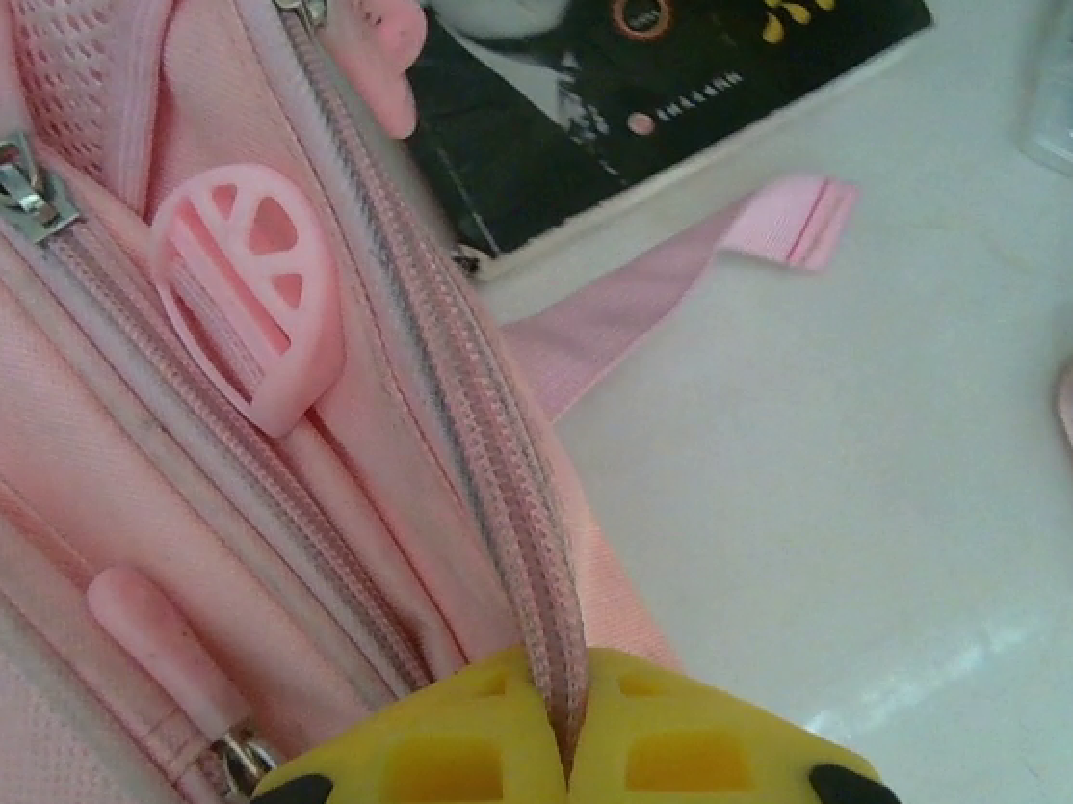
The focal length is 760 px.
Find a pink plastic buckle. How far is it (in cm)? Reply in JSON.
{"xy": [243, 272], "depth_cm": 13.4}
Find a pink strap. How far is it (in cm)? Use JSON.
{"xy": [786, 224], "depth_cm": 21.6}
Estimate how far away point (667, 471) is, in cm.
21.0
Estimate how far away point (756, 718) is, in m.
0.073
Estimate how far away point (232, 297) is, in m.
0.134
